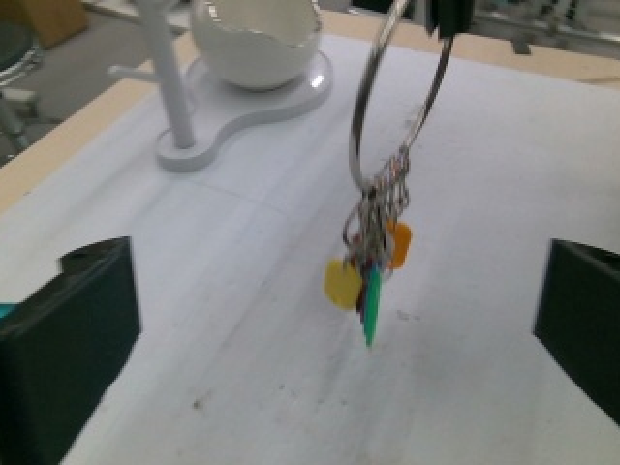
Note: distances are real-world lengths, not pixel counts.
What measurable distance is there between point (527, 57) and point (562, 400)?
0.452 m

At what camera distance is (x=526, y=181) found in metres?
0.385

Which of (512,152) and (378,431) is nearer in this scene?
(378,431)

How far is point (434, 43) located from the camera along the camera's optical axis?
1.833 feet

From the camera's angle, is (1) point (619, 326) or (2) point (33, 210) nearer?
(1) point (619, 326)

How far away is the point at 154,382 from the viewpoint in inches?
10.29

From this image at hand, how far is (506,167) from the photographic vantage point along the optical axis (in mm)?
396

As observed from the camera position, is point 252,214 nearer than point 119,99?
Yes

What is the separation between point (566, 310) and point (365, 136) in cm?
35.8

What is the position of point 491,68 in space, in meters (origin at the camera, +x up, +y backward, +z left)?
(0.197, -0.511, -0.218)

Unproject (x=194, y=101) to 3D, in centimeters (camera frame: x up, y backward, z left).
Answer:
(14.0, -44.4, 12.3)

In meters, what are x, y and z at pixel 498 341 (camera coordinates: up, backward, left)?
(-0.073, -0.282, -0.125)

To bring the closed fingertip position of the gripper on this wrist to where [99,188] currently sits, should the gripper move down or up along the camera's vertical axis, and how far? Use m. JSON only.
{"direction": "up", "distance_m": 0.047}

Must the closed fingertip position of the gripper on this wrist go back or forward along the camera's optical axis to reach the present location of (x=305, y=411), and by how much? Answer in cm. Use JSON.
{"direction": "forward", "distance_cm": 13.8}

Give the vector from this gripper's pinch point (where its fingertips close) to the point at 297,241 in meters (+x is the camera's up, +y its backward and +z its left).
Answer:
(0.000, -0.224, 0.016)

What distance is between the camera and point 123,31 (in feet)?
6.406

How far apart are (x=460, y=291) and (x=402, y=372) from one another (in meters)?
0.079

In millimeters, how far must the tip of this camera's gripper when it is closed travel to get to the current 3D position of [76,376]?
67

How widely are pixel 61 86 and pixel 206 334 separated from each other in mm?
1779

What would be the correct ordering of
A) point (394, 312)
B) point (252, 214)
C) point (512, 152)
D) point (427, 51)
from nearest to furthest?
1. point (394, 312)
2. point (252, 214)
3. point (512, 152)
4. point (427, 51)

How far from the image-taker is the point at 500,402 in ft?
0.843

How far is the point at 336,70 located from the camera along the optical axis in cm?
50.9

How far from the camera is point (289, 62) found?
0.414 metres

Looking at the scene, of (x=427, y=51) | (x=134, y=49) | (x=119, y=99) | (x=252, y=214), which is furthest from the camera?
(x=134, y=49)

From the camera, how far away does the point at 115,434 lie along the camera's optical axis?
0.791 feet

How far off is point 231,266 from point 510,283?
20.8cm

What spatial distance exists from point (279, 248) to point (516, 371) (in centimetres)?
18.2
